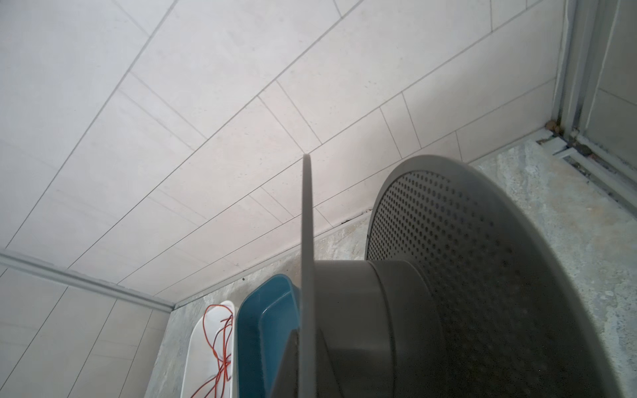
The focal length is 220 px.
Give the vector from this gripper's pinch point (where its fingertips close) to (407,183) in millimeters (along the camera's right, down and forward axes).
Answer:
(57, -66, 30)

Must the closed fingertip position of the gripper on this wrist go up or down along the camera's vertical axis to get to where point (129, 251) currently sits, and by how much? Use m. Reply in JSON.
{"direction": "down", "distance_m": 0.044}

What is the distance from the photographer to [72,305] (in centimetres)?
67.1

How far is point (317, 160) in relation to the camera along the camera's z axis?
0.441 metres

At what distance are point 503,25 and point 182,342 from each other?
97.4 cm

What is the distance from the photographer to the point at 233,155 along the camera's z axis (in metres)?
0.425

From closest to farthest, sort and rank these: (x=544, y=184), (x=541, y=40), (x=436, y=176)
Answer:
1. (x=436, y=176)
2. (x=541, y=40)
3. (x=544, y=184)

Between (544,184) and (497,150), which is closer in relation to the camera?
(544,184)

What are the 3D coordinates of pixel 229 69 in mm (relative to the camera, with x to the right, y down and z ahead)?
(-111, -196, 322)

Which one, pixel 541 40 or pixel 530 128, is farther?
pixel 530 128

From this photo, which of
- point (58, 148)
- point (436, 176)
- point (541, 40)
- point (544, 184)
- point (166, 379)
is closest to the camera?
point (436, 176)

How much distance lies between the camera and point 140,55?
0.305 m

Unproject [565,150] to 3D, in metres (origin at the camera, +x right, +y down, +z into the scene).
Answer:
(0.426, -0.101, 0.369)

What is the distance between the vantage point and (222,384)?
1.705ft

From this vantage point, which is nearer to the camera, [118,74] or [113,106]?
[118,74]

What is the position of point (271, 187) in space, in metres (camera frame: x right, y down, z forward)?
(-0.078, -0.054, 0.490)

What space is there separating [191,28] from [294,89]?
0.484 feet

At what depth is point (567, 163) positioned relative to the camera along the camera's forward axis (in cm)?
34.5

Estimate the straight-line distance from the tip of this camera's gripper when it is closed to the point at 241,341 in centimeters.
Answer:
45.7

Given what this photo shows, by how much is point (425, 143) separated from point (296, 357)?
449 mm

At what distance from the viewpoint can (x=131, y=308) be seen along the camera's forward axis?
788 millimetres

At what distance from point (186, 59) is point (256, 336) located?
50.9cm

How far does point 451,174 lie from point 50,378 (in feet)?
3.225

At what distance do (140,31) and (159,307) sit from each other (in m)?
0.856

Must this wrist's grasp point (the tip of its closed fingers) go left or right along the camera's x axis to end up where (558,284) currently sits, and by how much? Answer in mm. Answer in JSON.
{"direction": "right", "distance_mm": 64}

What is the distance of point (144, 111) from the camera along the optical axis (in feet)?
1.175

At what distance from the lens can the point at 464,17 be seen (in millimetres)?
291
